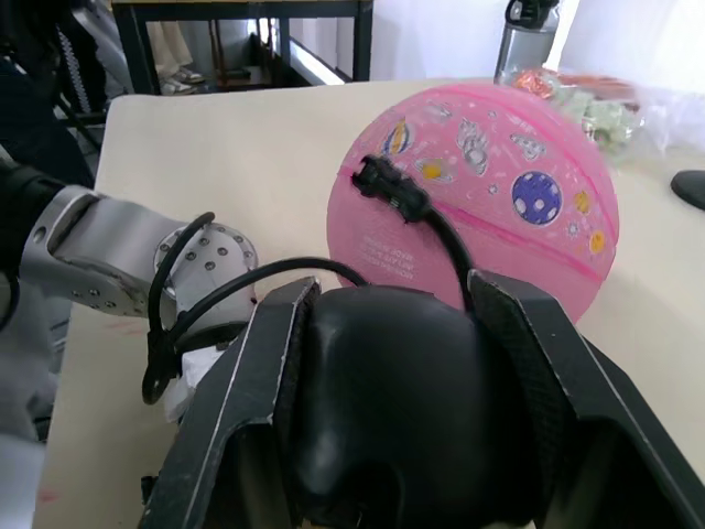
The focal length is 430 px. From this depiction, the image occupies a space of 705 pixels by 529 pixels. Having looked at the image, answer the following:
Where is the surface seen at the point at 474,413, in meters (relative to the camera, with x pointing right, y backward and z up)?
(0.019, -0.066, -0.023)

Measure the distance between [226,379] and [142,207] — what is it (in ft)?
0.73

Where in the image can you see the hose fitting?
(387, 187)

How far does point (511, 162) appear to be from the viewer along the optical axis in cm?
20.8

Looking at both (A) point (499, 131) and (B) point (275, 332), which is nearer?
(B) point (275, 332)

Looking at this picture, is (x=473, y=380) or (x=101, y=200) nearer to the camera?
(x=473, y=380)

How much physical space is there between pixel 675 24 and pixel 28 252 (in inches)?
35.19

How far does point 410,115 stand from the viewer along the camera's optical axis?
0.776 ft

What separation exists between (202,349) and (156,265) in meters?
0.06

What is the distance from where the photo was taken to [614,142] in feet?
1.81

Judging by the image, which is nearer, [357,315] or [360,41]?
[357,315]

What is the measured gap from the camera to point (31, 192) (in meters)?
0.23

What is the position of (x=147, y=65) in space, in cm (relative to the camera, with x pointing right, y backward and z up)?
(-61.7, -126.6, 58.9)

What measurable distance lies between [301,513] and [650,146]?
622mm

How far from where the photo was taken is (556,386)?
0.06 meters

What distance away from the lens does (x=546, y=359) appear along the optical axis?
0.06m

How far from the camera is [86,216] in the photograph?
0.24 meters

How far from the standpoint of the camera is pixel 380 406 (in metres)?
0.07

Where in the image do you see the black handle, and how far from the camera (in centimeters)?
[408, 407], 6.6 centimeters
